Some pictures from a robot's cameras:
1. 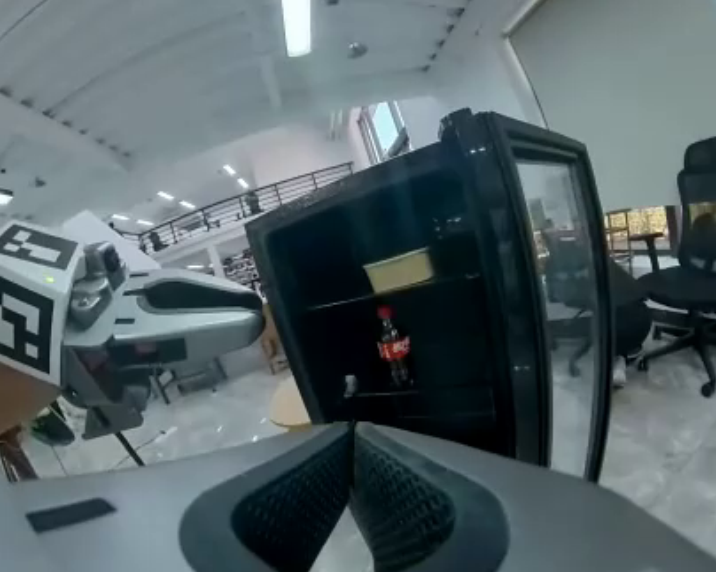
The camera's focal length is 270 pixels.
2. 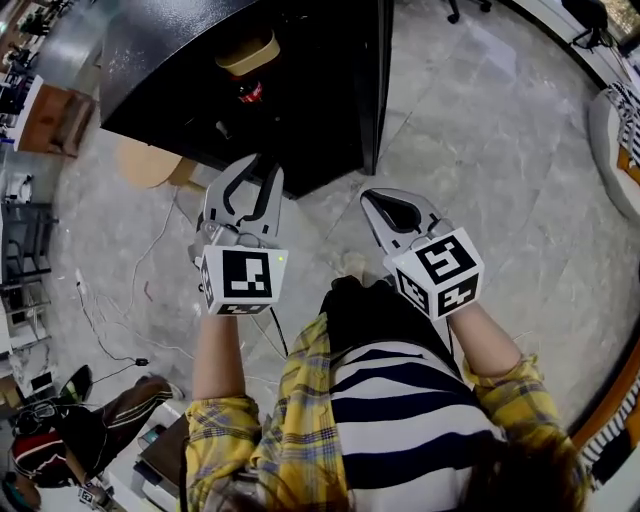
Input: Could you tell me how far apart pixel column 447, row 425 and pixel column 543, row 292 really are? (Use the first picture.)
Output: 0.5 metres
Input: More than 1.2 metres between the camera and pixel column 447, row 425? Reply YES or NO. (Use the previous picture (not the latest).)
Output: NO
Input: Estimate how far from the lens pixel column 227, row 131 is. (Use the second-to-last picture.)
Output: 2.4 metres
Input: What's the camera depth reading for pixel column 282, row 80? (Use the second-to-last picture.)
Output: 2.1 metres
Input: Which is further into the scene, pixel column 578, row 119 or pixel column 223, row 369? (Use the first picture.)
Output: Pixel column 223, row 369
